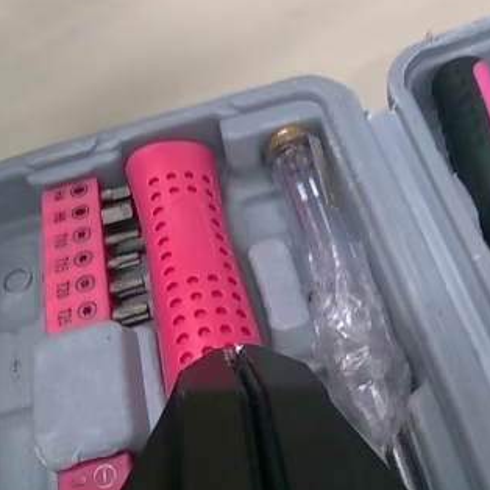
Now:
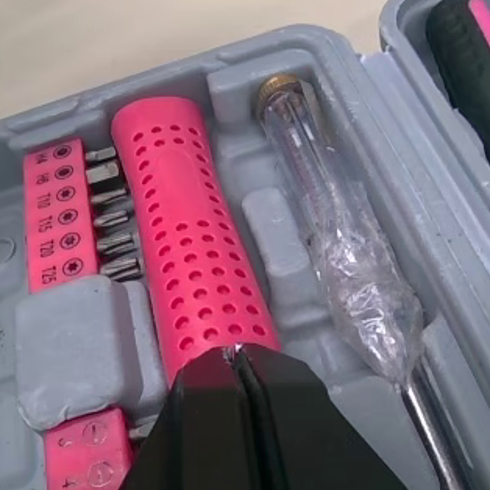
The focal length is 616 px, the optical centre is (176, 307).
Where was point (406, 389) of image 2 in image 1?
[392, 450]
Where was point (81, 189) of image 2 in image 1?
[97, 230]
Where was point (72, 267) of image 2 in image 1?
[86, 311]
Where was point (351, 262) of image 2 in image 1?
[348, 325]
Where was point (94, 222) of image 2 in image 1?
[108, 264]
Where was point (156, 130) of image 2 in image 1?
[171, 176]
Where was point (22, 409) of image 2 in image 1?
[38, 449]
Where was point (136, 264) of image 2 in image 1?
[146, 309]
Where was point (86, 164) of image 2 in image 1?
[102, 204]
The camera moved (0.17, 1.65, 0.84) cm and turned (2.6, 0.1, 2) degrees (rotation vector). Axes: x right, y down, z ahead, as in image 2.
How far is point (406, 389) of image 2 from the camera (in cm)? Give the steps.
Same point in image 1: (392, 450)
Lens distortion: small
Without the rotation = (392, 450) rotated by (-2.6, -0.1, -2) degrees = (399, 472)
Shift in y = 472 - 389 = 83 px
Pixels from centre = 472 - 307 = 165 px
Depth = (focal length · move down - pixels from centre · move ahead) / shift = (616 · 1.65 - 165 · 0.84) / 83 = (1016.4 - 138.6) / 83 = 877.8 / 83 = 10.6 cm
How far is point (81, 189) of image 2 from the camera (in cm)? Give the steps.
Same point in image 1: (97, 230)
Lens distortion: small
Without the rotation = (97, 230) rotated by (-2.6, -0.1, -2) degrees = (94, 261)
Shift in y = 261 - 189 = 72 px
Pixels from centre = 261 - 307 = -46 px
Depth = (focal length · move down - pixels from centre · move ahead) / shift = (616 · 1.65 - (-46) · 0.84) / 72 = (1016.4 - (-38.64)) / 72 = 1055.04 / 72 = 14.7 cm
